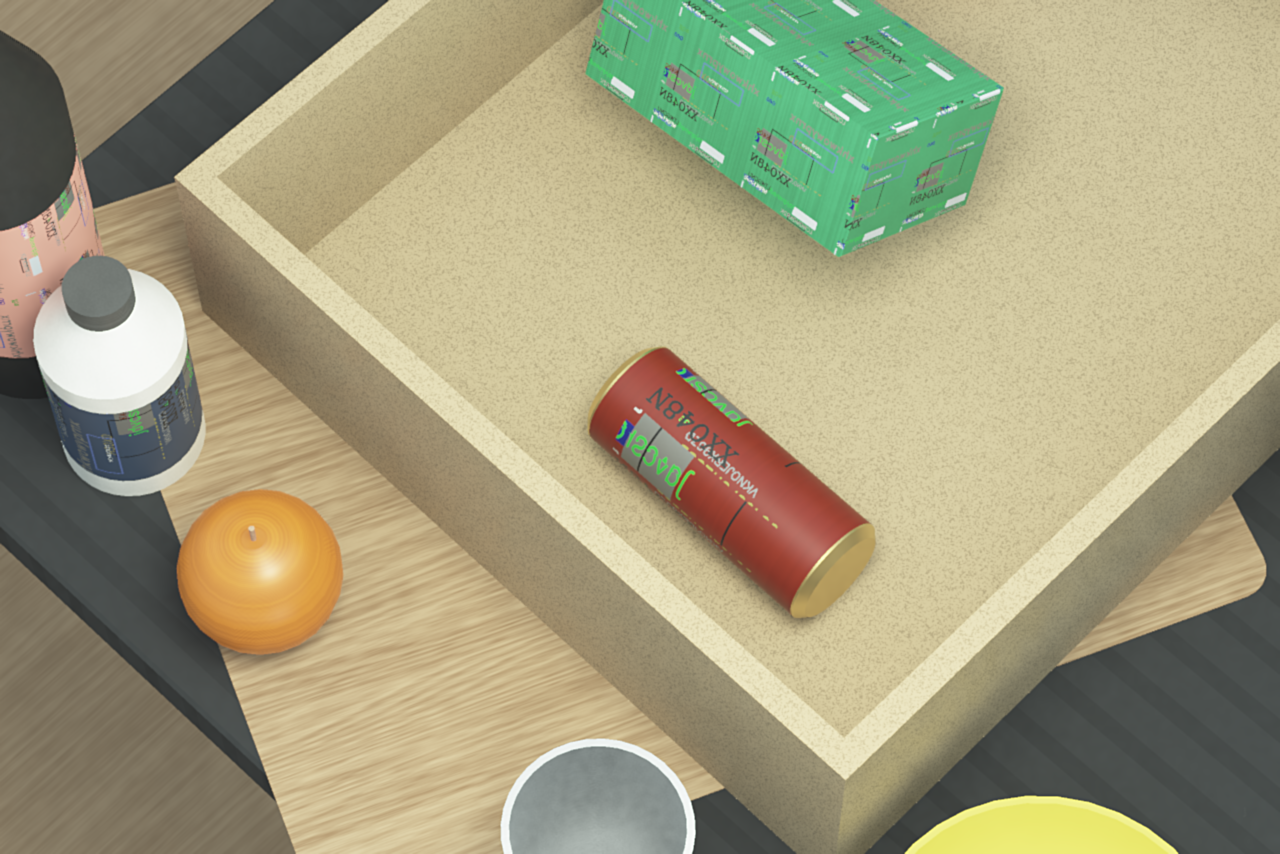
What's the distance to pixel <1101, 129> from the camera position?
around 180 cm
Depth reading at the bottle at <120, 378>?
around 163 cm
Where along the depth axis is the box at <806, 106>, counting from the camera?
around 165 cm
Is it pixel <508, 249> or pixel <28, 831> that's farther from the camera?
pixel <28, 831>
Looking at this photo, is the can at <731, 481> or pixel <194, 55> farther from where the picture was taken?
pixel <194, 55>
